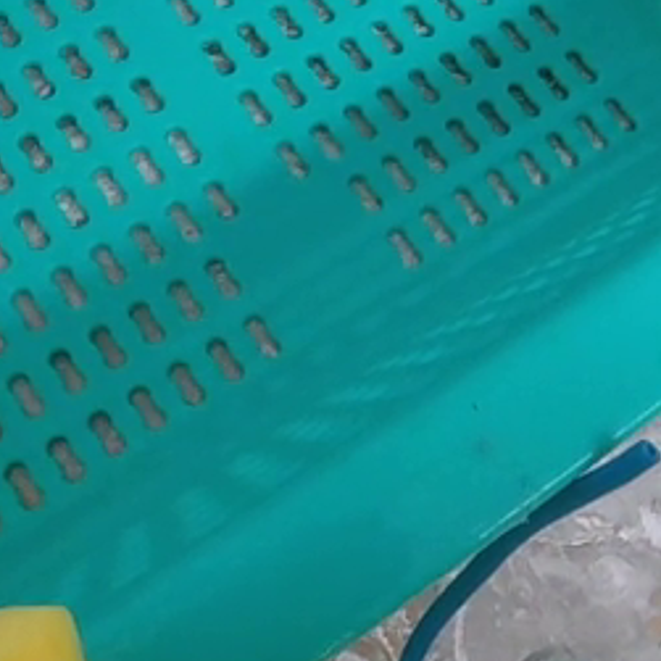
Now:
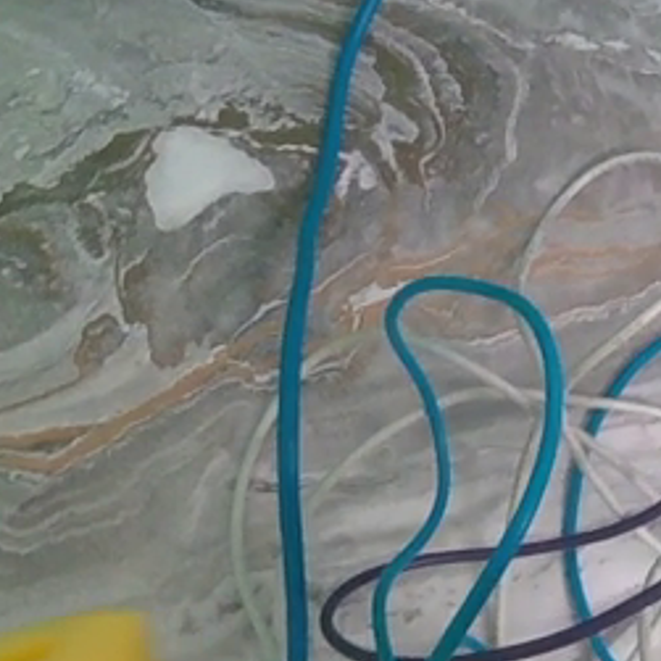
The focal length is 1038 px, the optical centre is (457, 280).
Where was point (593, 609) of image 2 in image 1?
out of view
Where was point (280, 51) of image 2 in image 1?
hidden
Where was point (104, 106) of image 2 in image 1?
out of view
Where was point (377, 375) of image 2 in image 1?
out of view
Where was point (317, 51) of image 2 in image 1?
hidden
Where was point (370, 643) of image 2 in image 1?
out of view
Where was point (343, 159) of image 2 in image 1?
out of view
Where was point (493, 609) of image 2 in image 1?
out of view
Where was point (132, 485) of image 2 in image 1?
out of view
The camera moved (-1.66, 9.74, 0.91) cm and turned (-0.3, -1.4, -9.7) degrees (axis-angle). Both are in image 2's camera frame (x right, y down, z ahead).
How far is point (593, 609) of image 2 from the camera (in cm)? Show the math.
Same point in image 1: out of view, so can't triangulate
Estimated depth ≈ 16.8 cm
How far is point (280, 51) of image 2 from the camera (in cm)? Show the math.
Same point in image 1: hidden, so can't triangulate
Estimated depth ≈ 19.0 cm
